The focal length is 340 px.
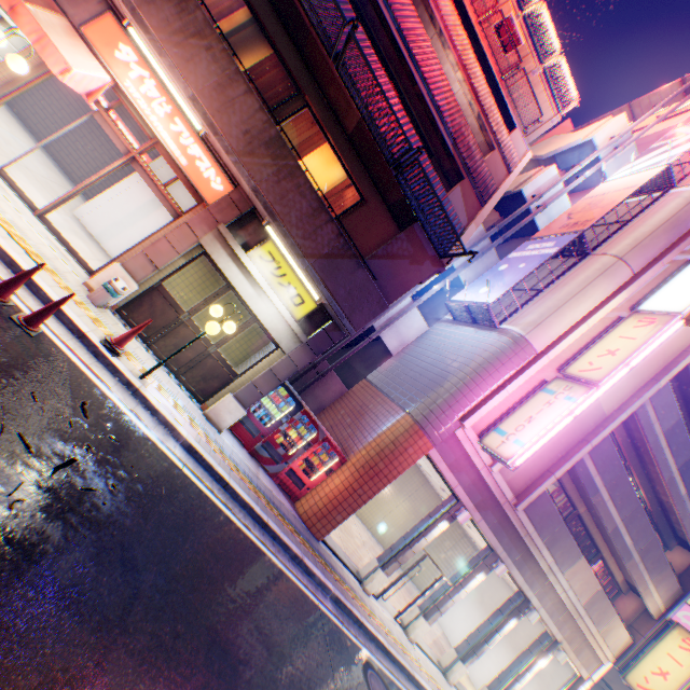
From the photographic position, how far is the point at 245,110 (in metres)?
7.18

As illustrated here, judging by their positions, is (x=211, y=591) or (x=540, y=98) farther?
(x=540, y=98)

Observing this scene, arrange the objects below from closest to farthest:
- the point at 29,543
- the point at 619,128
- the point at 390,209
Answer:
1. the point at 29,543
2. the point at 390,209
3. the point at 619,128

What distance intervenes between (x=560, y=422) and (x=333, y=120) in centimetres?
1029

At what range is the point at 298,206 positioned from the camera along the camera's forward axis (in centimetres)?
777

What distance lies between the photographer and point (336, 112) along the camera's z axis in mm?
8727

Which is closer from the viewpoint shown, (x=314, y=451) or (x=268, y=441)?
(x=268, y=441)

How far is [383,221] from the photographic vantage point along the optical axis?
9.68m

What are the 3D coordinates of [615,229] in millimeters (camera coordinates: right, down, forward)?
(10366, -4449, 13242)

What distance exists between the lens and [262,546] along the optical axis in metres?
7.47

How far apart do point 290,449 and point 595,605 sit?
14.3 metres

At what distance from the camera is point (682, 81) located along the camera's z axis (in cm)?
1742

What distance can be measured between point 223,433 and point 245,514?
2338mm

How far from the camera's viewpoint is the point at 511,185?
16938 mm

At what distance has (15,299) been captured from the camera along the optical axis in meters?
5.60

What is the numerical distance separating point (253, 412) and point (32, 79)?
9039mm

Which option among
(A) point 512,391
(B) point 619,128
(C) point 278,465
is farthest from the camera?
(B) point 619,128

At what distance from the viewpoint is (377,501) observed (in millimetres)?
19406

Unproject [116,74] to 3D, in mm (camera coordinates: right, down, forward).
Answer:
(-4851, -5746, 7340)

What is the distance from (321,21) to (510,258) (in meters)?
10.7

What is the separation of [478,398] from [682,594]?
48.4 feet

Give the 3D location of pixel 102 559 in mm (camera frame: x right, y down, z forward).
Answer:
(-2730, 2413, 3891)

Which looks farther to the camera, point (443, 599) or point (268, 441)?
point (443, 599)
